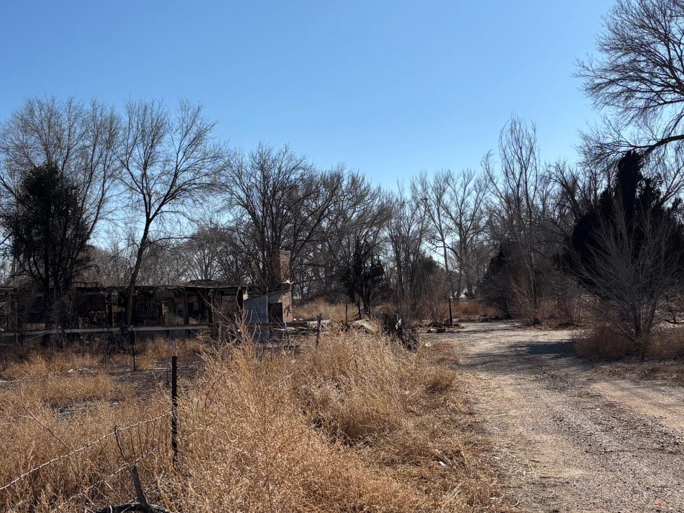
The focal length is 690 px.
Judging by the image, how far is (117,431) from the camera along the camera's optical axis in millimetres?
5506

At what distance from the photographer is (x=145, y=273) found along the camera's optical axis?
38323mm

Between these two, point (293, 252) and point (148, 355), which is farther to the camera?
point (293, 252)

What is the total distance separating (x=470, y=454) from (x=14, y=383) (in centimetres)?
1116

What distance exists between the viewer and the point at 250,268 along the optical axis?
43.1 meters

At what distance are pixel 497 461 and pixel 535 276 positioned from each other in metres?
40.2

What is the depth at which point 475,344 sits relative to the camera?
27442mm

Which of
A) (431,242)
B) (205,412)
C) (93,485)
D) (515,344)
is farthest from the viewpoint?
(431,242)

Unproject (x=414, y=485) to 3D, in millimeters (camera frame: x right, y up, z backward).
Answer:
(652, -2163, -6859)

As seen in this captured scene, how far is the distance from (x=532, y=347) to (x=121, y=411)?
63.7ft

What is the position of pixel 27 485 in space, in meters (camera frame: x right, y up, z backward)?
(-2.42, -1.77, -5.17)

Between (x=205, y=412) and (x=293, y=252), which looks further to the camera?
(x=293, y=252)

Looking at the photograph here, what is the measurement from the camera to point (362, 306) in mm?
35116

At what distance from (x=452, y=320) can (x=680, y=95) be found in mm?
21383

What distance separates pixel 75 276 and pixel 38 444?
25873mm

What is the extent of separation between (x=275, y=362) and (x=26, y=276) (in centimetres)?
2419

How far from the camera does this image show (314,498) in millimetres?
5494

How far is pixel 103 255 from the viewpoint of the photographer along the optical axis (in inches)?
2118

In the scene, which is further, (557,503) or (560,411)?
(560,411)

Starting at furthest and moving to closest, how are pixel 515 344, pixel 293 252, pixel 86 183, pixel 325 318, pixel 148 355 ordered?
1. pixel 293 252
2. pixel 325 318
3. pixel 86 183
4. pixel 515 344
5. pixel 148 355

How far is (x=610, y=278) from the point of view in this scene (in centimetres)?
2070

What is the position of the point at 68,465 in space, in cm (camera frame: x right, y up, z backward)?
(-224, -172, -555)

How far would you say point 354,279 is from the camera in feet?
117
